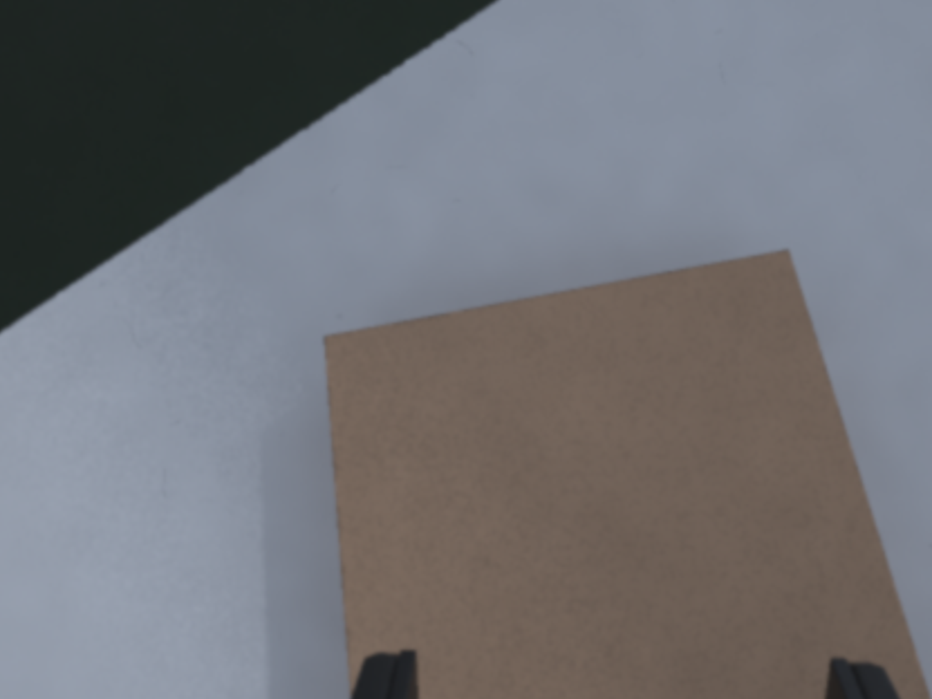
[request] How far must the fingertips go to be at the box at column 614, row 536? Use centimeters. Roughly is fine.
[reply] 6
[request] How far must the fingertips go to be at the spot at column 115, row 621? Use centimeters. Roughly is fine.
[reply] 14
[request] How far must the fingertips go to be at the spot at column 373, row 489? Use centimeters. Roughly is fine.
[reply] 8
